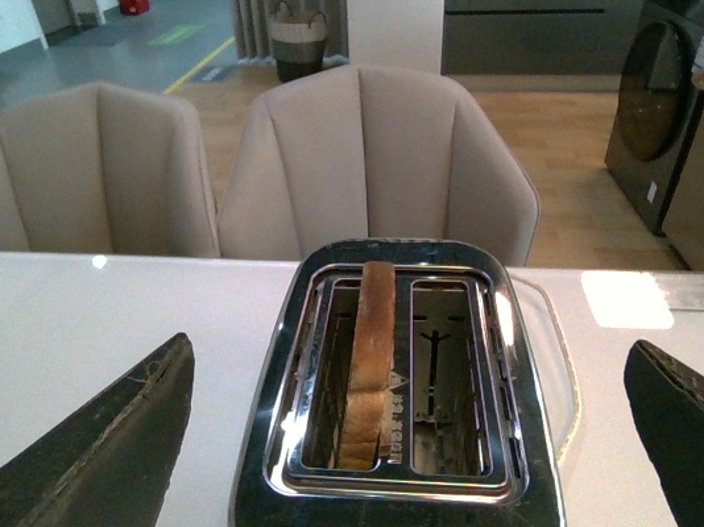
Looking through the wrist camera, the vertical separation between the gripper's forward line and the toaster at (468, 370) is 6.3 in down.
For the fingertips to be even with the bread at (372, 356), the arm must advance 4.6 in.
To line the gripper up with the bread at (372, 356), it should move 0.2 in left and 4.2 in down.
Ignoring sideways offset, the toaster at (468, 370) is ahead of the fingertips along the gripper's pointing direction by 6.3 in.
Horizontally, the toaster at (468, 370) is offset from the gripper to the right.
